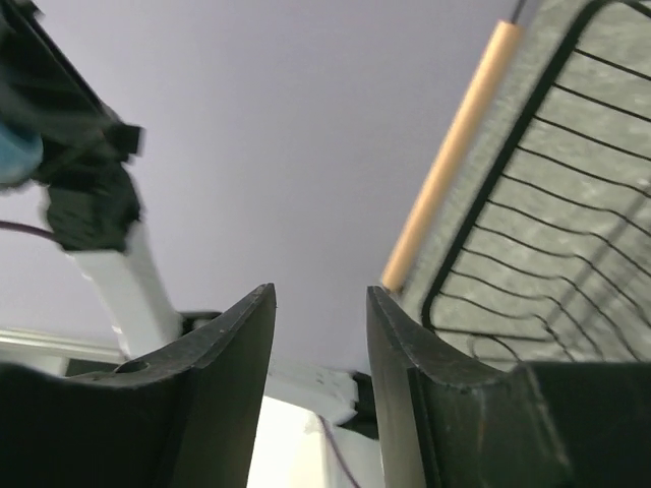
Is the spot at column 629, row 258 set back farther from the camera than the spot at column 541, row 233? (Y/N)
Answer:
N
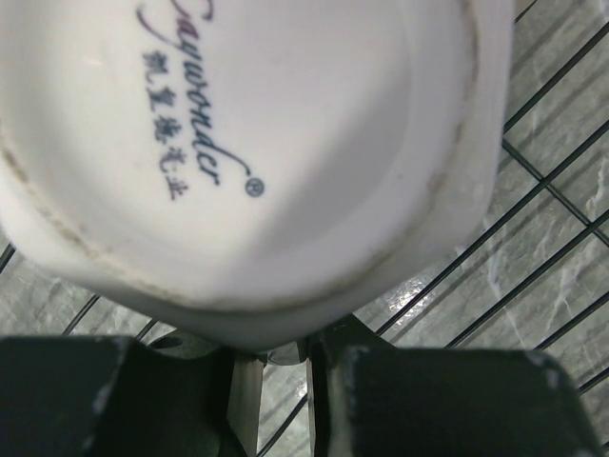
Is the spot at column 478, row 261 set back farther from the camera than the spot at column 264, row 146? (Y/N)
Answer:
Y
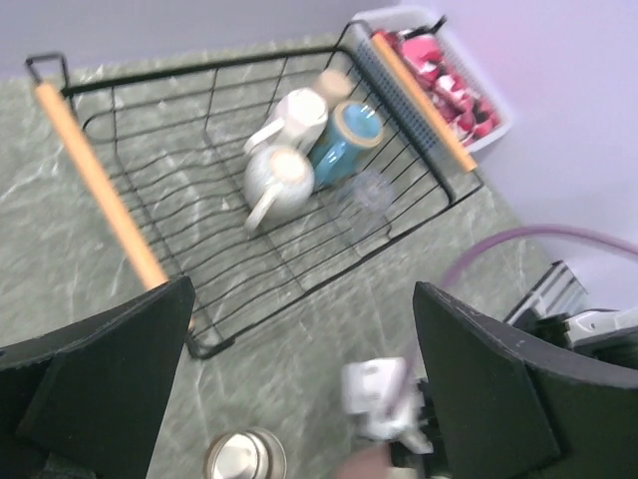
Is the spot at column 279, row 321 set back farther from the camera than the spot at column 591, row 150? (Y/N)
Answer:
N
